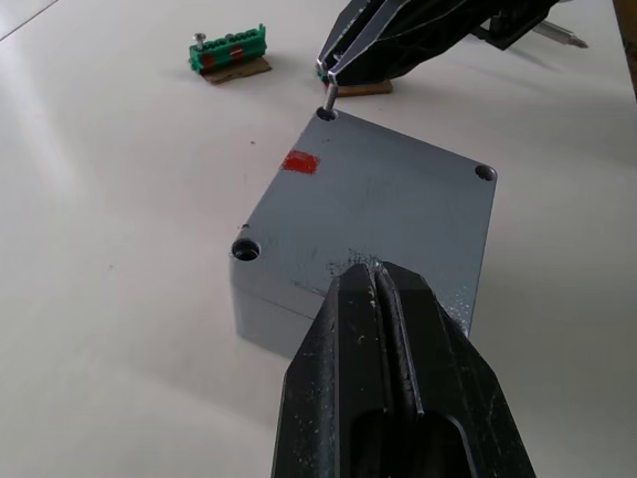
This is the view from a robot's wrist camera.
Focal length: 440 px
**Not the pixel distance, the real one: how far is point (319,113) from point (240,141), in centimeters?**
8.1 centimeters

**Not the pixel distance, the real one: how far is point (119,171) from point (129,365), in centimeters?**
9.7 centimeters

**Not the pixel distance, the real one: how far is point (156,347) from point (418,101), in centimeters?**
20.9 centimeters

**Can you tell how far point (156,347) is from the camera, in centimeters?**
16.3 centimeters

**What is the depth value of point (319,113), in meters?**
0.162 meters

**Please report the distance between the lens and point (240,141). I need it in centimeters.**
23.1 centimeters

